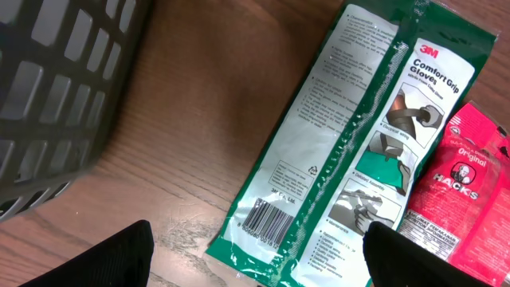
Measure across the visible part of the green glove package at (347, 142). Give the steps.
Real span: about 12.6 cm
Edge pixels: (287, 109), (414, 179)
Span in the image = sqrt((414 - 287)^2 + (179 - 109)^2) = 145 px
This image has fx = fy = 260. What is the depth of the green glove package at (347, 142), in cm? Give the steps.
Depth = focal length * real span / span in the image = 260 * 12.6 / 145 = 22.6 cm
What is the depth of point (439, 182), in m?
0.22
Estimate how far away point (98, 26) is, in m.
0.15
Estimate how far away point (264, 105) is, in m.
0.23
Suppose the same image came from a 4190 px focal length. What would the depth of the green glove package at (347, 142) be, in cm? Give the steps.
Depth = focal length * real span / span in the image = 4190 * 12.6 / 145 = 364.1 cm
